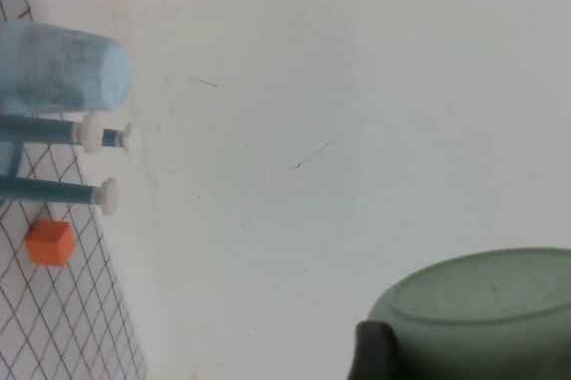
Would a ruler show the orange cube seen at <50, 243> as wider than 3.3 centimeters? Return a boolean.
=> True
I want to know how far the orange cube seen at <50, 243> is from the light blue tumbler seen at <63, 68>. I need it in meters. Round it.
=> My estimate is 0.24 meters.
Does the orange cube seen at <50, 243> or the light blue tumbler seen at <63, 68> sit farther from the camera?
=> The orange cube is the more distant one.
